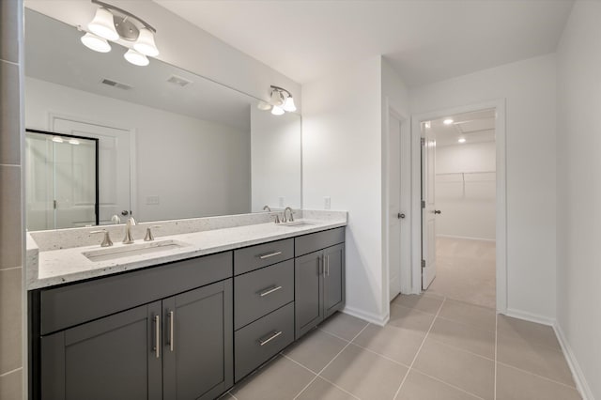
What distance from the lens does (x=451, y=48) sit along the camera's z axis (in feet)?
7.00

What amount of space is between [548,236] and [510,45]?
5.48ft

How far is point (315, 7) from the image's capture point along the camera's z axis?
1660mm

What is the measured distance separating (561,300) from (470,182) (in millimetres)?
4856

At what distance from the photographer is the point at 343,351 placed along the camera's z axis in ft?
6.04

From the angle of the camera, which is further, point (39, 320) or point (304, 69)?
point (304, 69)

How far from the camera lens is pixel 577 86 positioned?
162 centimetres

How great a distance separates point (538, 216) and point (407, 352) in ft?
5.64

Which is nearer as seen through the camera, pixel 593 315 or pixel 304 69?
pixel 593 315

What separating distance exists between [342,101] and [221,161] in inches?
51.6

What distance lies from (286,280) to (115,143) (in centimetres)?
140

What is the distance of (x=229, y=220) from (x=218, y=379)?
1.14 metres

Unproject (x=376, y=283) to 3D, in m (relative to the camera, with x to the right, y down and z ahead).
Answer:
(0.69, 0.75, 2.27)

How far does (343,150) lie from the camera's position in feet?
8.07

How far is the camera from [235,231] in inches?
77.2

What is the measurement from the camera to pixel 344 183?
8.05ft

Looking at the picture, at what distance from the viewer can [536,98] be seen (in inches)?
88.4

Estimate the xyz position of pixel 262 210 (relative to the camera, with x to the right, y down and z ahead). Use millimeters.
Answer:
(-379, 108, 2490)

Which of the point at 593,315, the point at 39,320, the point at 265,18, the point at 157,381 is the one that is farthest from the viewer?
the point at 265,18

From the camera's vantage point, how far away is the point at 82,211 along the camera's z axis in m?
1.40

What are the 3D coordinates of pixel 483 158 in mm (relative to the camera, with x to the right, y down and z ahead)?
(4386, -1003, 5996)

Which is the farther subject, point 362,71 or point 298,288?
point 362,71

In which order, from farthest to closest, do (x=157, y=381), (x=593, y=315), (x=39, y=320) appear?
(x=593, y=315) > (x=157, y=381) > (x=39, y=320)
